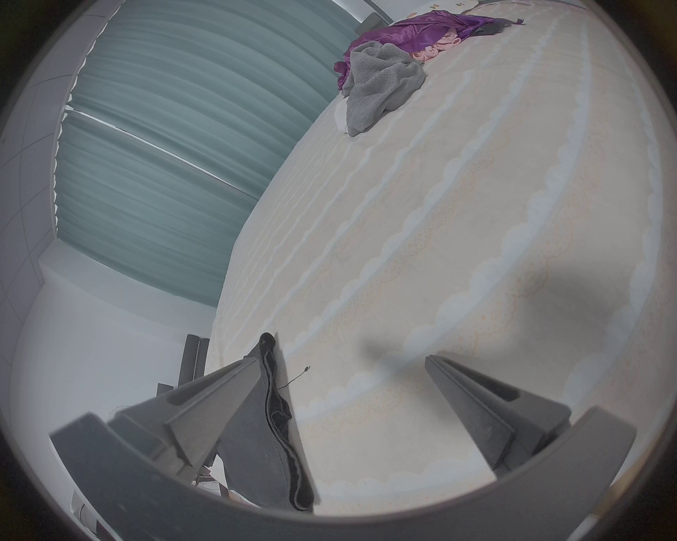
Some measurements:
Is point 433,165 or point 368,423 the nearer one?
A: point 368,423 B: point 433,165
A
is point 406,263 more distant from the lens than point 223,254
A: Yes B: No
B
Say which is nearer to the lens: point 487,259 or point 245,162.
A: point 487,259 B: point 245,162
A
Tell me if point 242,238 is nearer to the camera than 2.4 m.
A: Yes B: No
A
What's the distance between point 368,423 and point 245,162?
A: 1.15 m B: 1.65 m C: 2.36 m D: 0.81 m
B
Estimate the distance that separates point 406,263 and point 433,165.
A: 0.10 m B: 0.44 m C: 0.05 m D: 0.21 m
A
